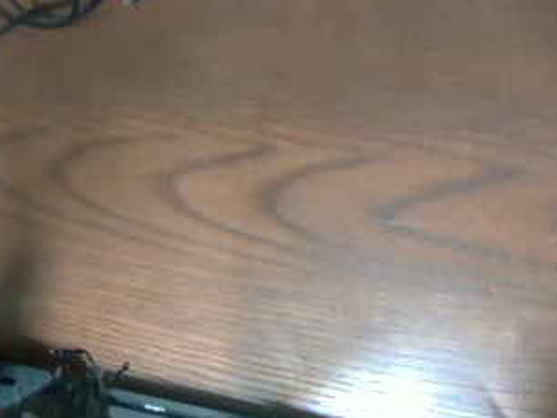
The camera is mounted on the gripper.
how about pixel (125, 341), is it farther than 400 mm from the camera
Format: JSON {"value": true}
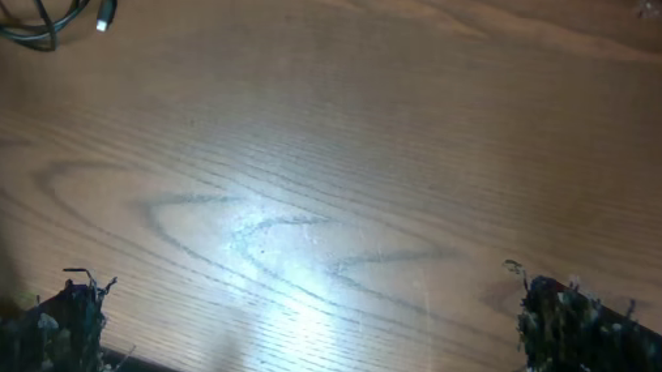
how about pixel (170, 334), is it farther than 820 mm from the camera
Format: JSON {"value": false}
